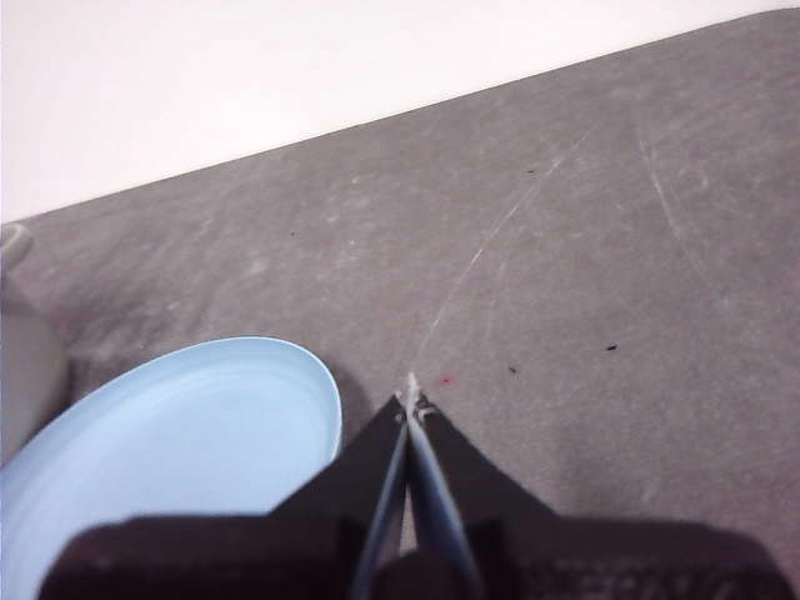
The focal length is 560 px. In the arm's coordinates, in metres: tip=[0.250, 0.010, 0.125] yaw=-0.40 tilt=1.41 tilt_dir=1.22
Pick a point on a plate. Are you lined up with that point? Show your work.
Plate: pixel (176, 438)
Where the gripper would land if lowered straight down: below the image
Error right in the image ≈ -0.166 m
Error up in the image ≈ 0.135 m
Image right, in the arm's axes = (cos(yaw), sin(yaw)) = (cos(-0.40), sin(-0.40)) = (0.921, -0.389)
Image up, in the arm's axes = (-sin(yaw), cos(yaw)) = (0.389, 0.921)
Move = error right × image right + error up × image up = -0.166 × (0.921, -0.389) + 0.135 × (0.389, 0.921) = (-0.100, 0.189) m
Goal = tip + move = (0.250, 0.010) + (-0.100, 0.189) = (0.150, 0.199) m
Distance to move = √((-0.100)² + 0.189²) = 0.214 m
Lined up (within 0.02 m)? 0.214 ≥ 0.02, so no
